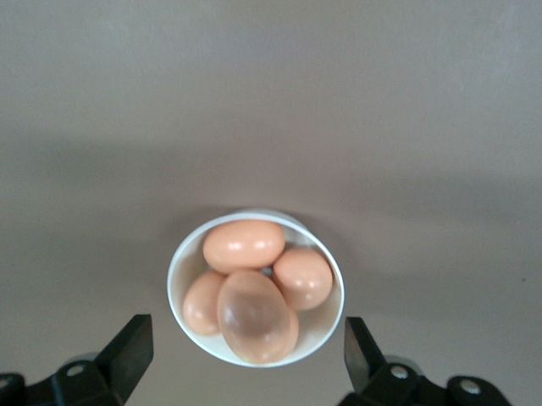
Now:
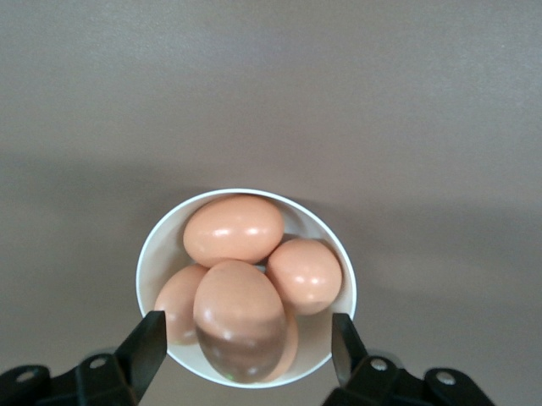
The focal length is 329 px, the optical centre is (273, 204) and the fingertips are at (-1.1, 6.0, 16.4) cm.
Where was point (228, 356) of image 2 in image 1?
[246, 345]
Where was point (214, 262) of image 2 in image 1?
[230, 270]
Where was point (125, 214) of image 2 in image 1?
[151, 228]
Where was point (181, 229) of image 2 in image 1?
[201, 243]
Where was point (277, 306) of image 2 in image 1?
[282, 306]
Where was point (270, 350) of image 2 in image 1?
[278, 339]
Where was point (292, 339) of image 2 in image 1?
[294, 328]
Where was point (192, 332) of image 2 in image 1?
[215, 327]
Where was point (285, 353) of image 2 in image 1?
[289, 340]
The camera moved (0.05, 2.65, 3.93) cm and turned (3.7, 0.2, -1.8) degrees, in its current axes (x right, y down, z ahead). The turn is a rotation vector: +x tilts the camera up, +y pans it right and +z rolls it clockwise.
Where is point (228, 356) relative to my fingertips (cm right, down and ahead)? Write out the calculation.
Match in image 1: (246, 345)
Lens distortion: small
Without the rotation = (246, 345) rotated by (-3.7, -0.2, 1.8) degrees = (239, 370)
Shift in y = 370 - 356 = 14 px
Pixels from centre = 370 - 204 = 166 px
Depth = (focal length * move down - pixels from centre * move ahead) / shift = (329 * 2.65 - 166 * 3.93) / 14 = (871.85 - 652.38) / 14 = 219.47 / 14 = 15.7 cm
Right of the camera = (x - centre x) * depth / focal length = (228 - 273) * 15.7 / 329 = -2.1 cm
Down from the camera = (y - centre y) * depth / focal length = (356 - 204) * 15.7 / 329 = 7.3 cm
Offset = (right, down, depth) - fingertips = (-2.1, 7.3, 15.7) - (-1.1, 6.0, 16.4) = (-1.0, 1.3, -0.7) cm
Between the fingers? maybe
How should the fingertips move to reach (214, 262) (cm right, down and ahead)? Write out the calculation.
Match in image 1: (230, 270)
Lens distortion: small
Without the rotation = (230, 270) rotated by (-3.7, -0.2, 1.8) degrees = (226, 291)
Shift in y = 291 - 262 = 29 px
Pixels from centre = 291 - 204 = 87 px
Depth = (focal length * move down - pixels from centre * move ahead) / shift = (329 * 2.65 - 87 * 3.93) / 29 = (871.85 - 341.91) / 29 = 529.94 / 29 = 18.3 cm
Right of the camera = (x - centre x) * depth / focal length = (214 - 273) * 18.3 / 329 = -3.3 cm
Down from the camera = (y - centre y) * depth / focal length = (262 - 204) * 18.3 / 329 = 3.2 cm
Offset = (right, down, depth) - fingertips = (-3.3, 3.2, 18.3) - (-1.1, 6.0, 16.4) = (-2.2, -2.8, 1.9) cm
Between the fingers? no
